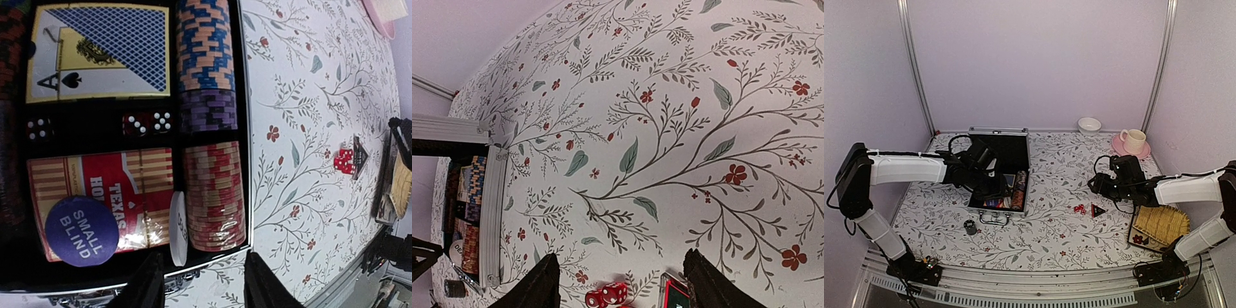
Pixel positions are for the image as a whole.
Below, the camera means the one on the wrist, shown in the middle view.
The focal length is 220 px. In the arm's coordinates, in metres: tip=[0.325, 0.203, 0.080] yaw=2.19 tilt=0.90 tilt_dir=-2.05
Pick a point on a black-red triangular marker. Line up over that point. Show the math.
Black-red triangular marker: at (676, 297)
Going straight down, the gripper lands at: (670, 247)
Gap right in the picture ~ 0.005 m
Gap up in the picture ~ -0.039 m
Picture right, in the arm's axes = (cos(yaw), sin(yaw)) = (cos(2.19), sin(2.19)) = (-0.580, 0.814)
Picture up, in the arm's axes = (-sin(yaw), cos(yaw)) = (-0.814, -0.580)
Move = gap right * picture right + gap up * picture up = 0.005 * (-0.580, 0.814) + (-0.039) * (-0.814, -0.580) = (0.029, 0.027) m
Target = tip + move = (0.325, 0.203) + (0.029, 0.027) = (0.354, 0.230) m
Distance to move = sqrt(0.029**2 + 0.027**2) = 0.040 m
Lined up to begin with (within 0.02 m)? 0.040 >= 0.02, so no
